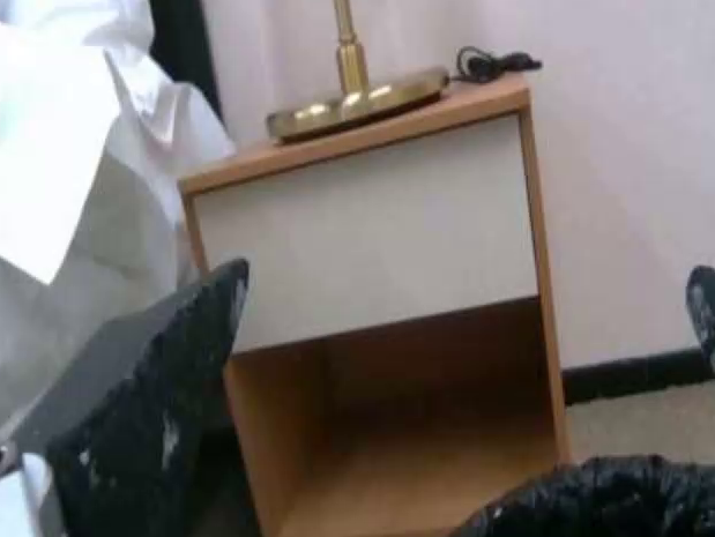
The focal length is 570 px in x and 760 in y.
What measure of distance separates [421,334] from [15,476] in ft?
2.893

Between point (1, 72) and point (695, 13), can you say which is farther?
point (695, 13)

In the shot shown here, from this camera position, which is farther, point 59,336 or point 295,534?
point 295,534

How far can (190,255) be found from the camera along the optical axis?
68.4 cm

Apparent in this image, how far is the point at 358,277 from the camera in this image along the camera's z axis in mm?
619

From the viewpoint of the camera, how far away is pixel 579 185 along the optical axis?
845mm

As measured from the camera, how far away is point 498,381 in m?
0.907

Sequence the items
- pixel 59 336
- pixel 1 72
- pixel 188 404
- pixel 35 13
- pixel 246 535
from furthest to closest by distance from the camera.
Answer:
pixel 246 535 > pixel 35 13 > pixel 59 336 > pixel 1 72 > pixel 188 404

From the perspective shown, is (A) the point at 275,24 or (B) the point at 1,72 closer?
(B) the point at 1,72

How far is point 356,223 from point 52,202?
29.0 cm

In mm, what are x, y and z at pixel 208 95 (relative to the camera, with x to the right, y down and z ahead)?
(-235, -209, 946)

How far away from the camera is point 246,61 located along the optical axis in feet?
3.105

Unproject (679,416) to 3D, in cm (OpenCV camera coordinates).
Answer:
(49.2, 16.9, 80.0)

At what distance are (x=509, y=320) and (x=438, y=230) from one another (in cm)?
36.9

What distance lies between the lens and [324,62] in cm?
91.3

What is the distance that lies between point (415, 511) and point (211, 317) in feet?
2.086

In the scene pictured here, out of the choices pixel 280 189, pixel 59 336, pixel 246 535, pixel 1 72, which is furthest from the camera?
pixel 246 535

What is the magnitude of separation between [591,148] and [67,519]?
86.2 centimetres

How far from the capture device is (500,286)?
1.913 feet

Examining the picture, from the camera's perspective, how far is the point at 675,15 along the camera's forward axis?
29.97 inches

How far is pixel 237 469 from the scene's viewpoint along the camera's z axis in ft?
3.407

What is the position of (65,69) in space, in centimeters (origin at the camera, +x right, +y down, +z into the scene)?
(-19.7, -10.2, 41.3)

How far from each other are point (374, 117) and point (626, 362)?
1.808 ft
